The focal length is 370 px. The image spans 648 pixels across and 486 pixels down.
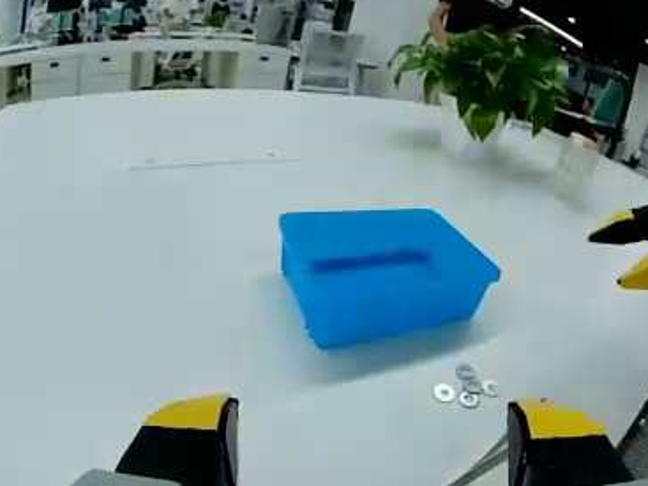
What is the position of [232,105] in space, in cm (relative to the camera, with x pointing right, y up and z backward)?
(-23.9, 33.9, -87.4)

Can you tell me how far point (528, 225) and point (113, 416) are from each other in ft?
1.913

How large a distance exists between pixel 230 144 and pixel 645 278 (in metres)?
0.618

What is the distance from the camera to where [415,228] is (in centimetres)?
37.9

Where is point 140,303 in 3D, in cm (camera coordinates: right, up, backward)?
(-15.3, -5.0, -28.0)

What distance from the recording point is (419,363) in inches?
10.64

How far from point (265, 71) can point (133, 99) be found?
6.362 ft

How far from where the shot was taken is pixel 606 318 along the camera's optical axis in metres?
0.335

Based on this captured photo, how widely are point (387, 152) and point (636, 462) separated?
0.654 metres

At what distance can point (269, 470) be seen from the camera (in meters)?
0.184

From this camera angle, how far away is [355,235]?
1.175 ft

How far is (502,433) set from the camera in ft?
0.706

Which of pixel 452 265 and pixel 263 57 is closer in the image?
pixel 452 265

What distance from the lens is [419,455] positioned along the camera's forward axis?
20.2 centimetres

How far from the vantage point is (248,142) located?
2.103 ft

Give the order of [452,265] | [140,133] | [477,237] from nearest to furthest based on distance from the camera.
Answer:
[452,265], [477,237], [140,133]

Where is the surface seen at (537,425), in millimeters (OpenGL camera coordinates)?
(54, -49, -78)

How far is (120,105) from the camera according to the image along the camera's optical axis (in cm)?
77.4

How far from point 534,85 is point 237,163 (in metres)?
0.581

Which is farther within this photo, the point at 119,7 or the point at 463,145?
the point at 119,7

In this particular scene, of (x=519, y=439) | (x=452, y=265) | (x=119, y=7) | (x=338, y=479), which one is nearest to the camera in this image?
(x=519, y=439)

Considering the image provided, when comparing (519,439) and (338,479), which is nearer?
(519,439)

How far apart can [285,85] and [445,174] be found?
2.277 m
